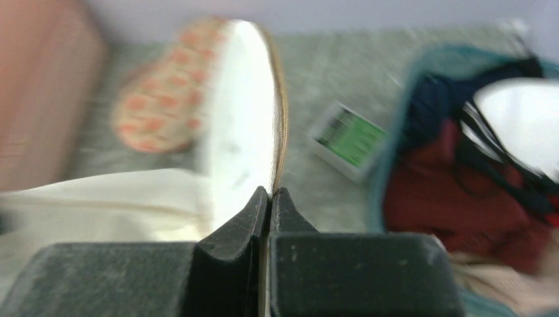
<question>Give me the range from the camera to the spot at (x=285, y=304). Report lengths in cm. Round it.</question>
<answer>approx. 3 cm</answer>
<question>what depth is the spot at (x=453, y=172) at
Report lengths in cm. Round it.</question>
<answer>approx. 35 cm</answer>
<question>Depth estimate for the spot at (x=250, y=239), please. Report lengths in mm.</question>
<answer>approx. 79 mm</answer>
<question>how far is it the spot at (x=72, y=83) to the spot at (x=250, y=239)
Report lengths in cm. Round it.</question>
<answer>approx. 61 cm</answer>
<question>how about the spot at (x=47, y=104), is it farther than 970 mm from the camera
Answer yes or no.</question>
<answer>no</answer>
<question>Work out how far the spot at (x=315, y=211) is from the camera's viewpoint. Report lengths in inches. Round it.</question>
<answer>approx. 17 in</answer>
